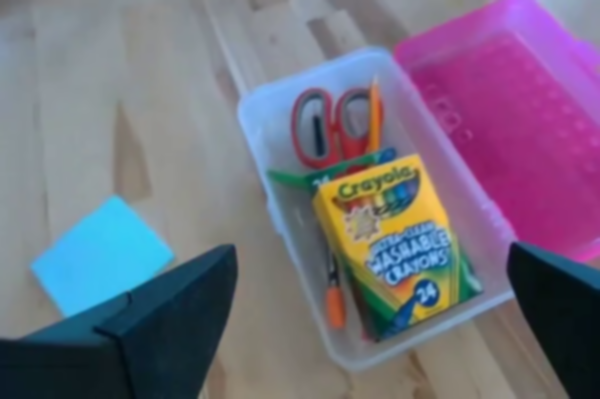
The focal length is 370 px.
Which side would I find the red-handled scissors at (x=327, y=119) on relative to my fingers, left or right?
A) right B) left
B) left
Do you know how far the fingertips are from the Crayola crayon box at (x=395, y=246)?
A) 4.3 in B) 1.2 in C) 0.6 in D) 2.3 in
A) 4.3 in
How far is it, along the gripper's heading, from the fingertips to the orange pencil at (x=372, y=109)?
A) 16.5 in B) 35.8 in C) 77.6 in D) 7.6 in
D) 7.6 in
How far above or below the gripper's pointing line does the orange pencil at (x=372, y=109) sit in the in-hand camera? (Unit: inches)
0.7 in up.
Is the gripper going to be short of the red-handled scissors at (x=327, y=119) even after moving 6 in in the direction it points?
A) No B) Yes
B) Yes
